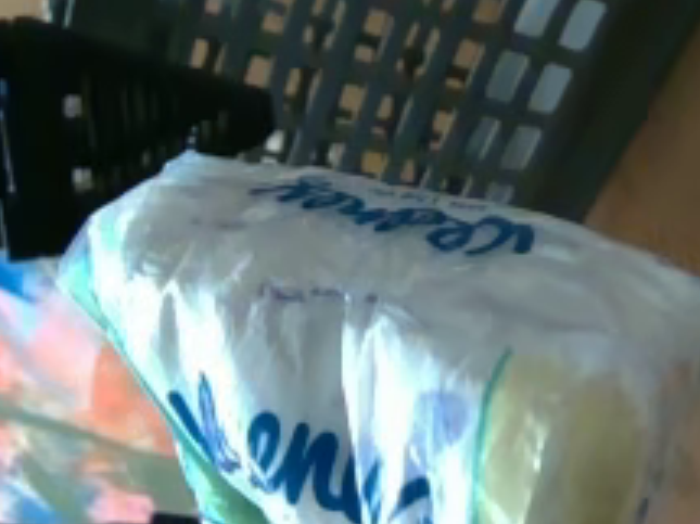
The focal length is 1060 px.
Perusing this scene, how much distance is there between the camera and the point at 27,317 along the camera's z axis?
1165mm

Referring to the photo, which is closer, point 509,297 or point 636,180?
point 509,297

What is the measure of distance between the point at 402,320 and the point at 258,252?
0.60 inches

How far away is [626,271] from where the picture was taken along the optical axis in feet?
0.26

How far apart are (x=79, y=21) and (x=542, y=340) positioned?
1.416 feet

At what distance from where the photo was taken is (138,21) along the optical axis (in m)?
0.47

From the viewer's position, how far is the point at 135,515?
129.5 cm

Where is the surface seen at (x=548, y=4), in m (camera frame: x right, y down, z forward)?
(0.091, -0.116, 0.475)

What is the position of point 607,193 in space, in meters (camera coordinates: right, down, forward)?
(0.134, -0.035, 0.538)

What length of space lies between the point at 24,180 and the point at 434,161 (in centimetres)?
26.1

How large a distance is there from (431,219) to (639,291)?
0.02 m

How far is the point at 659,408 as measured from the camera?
67mm

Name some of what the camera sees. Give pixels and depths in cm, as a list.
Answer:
- tissue pack (389, 437): 7.1 cm

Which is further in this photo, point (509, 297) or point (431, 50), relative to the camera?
point (431, 50)

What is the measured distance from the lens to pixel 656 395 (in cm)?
6.7

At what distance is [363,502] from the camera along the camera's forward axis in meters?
0.07

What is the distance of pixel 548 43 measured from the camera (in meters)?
0.49
